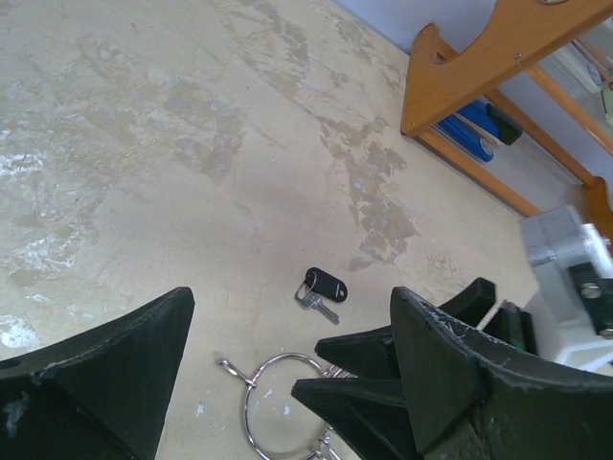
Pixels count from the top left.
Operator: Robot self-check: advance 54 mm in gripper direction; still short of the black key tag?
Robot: yep
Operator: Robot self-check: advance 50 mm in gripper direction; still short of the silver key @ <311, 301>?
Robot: yep
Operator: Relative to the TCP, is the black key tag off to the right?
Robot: yep
